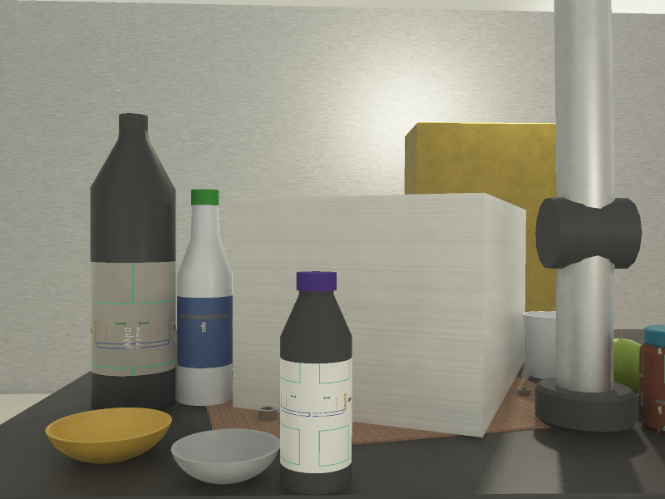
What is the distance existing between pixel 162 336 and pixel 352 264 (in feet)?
0.708

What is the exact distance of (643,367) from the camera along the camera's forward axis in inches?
23.76

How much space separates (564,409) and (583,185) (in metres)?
0.210

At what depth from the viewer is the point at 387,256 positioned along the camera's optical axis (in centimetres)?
60.4

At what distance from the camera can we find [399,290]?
0.600m

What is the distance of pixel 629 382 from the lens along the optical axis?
706 mm

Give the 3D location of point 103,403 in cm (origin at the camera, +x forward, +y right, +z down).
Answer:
(65.0, -23.4, 15.8)

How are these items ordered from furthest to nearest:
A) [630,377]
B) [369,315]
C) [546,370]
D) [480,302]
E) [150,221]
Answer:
[546,370] → [630,377] → [150,221] → [369,315] → [480,302]

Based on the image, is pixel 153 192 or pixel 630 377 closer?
pixel 153 192

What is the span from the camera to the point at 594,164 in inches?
23.50

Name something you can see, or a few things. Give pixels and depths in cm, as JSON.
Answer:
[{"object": "bowl", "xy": [108, 430], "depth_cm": 56.3}, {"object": "bottle", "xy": [133, 276], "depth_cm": 64.5}, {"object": "nut", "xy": [267, 413], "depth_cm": 61.8}]

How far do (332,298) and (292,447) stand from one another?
0.109m

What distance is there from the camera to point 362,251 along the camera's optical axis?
614 mm

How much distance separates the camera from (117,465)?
505 millimetres

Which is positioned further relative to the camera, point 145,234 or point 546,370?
point 546,370

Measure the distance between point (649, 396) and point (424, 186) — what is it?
201.0 cm

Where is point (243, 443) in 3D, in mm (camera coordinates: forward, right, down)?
(517, -73, 158)

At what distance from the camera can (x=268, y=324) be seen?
0.653 metres
